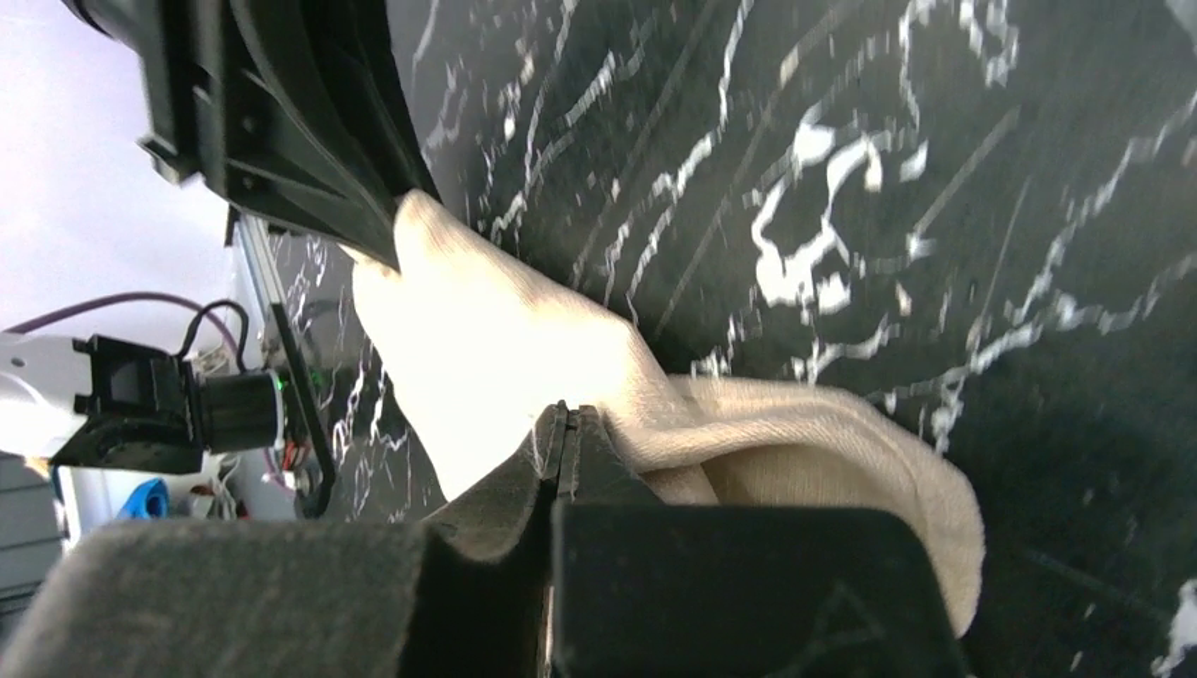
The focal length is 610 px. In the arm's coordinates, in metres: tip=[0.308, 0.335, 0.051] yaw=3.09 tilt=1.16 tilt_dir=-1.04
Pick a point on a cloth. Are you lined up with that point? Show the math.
Cloth: at (496, 345)
Going straight down, the gripper lands at: (671, 407)
Offset right in the picture: about -0.049 m
Offset up in the picture: about 0.017 m
Picture right, in the arm's axes = (cos(yaw), sin(yaw)) = (cos(3.09), sin(3.09)) = (-0.999, 0.052)
Picture up, in the arm's axes = (-sin(yaw), cos(yaw)) = (-0.052, -0.999)
Move = offset right * picture right + offset up * picture up = -0.049 * (-0.999, 0.052) + 0.017 * (-0.052, -0.999) = (0.048, -0.020) m
Goal = tip + move = (0.308, 0.335) + (0.048, -0.020) = (0.356, 0.315) m
Distance to move = sqrt(0.048^2 + (-0.020)^2) = 0.052 m
Lined up (within 0.02 m)? 0.052 >= 0.02, so no
